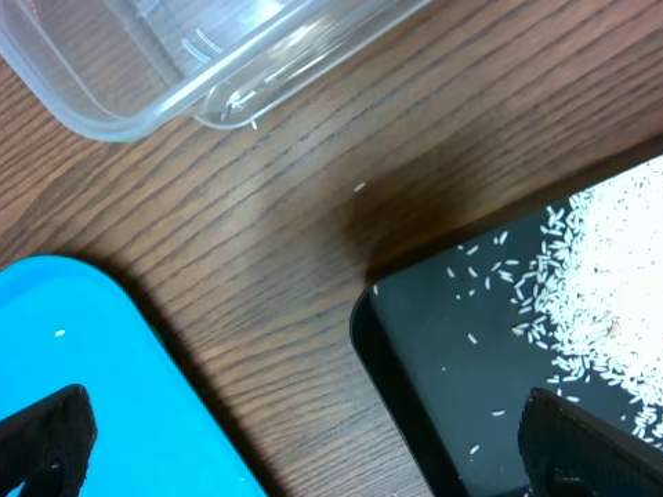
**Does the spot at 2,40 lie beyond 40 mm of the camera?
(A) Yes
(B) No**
A

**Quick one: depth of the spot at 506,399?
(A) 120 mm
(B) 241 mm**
B

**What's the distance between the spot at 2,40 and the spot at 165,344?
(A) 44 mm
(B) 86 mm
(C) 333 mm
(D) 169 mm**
D

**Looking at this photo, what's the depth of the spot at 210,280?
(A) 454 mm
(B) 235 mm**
B

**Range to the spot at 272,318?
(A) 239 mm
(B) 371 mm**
A

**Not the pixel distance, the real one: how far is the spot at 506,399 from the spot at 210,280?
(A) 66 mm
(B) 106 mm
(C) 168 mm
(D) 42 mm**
C

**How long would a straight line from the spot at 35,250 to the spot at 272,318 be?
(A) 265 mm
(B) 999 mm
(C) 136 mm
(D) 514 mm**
C

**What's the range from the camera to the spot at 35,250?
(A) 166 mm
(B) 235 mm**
B

